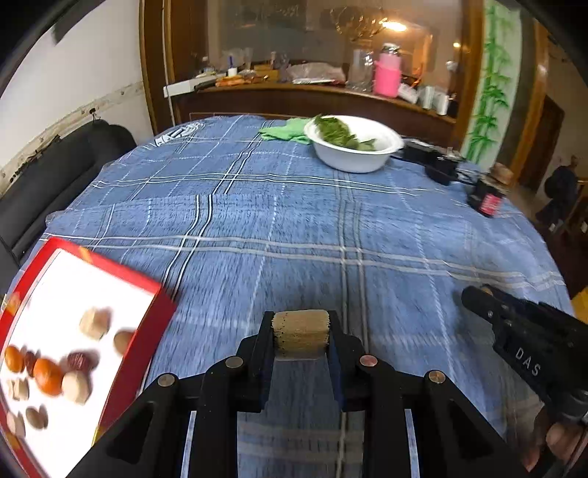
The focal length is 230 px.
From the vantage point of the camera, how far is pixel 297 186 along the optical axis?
0.917ft

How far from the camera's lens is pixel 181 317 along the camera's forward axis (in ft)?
0.51

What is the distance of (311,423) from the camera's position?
0.11 meters

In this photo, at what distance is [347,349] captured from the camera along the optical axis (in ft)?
0.28

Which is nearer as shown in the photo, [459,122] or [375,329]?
[375,329]

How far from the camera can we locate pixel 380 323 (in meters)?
0.16

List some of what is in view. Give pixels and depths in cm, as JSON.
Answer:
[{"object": "tan block", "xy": [301, 333], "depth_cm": 10.1}]

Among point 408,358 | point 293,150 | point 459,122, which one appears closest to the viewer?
point 408,358

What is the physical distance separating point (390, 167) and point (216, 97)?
770 millimetres

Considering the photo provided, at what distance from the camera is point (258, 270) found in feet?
0.62

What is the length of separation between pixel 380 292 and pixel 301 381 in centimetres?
9.6

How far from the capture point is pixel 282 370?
13.6 cm

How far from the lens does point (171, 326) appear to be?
0.493ft

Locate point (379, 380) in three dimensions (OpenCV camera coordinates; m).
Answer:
(0.029, 0.041, 0.066)

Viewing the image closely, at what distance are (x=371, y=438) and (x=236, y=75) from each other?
1031mm

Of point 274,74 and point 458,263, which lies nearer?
point 458,263

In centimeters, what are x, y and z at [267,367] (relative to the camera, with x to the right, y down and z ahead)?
(-1.1, 4.2, 8.3)

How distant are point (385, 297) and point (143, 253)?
238 millimetres
